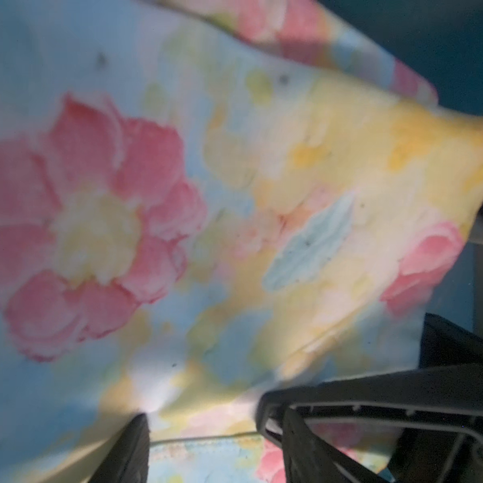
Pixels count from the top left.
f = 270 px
> In gripper coordinates, how is the cloth @ column 158, row 220 offset from the fingertips?
Left 2 centimeters; up 6 centimeters; forward 0 centimeters.
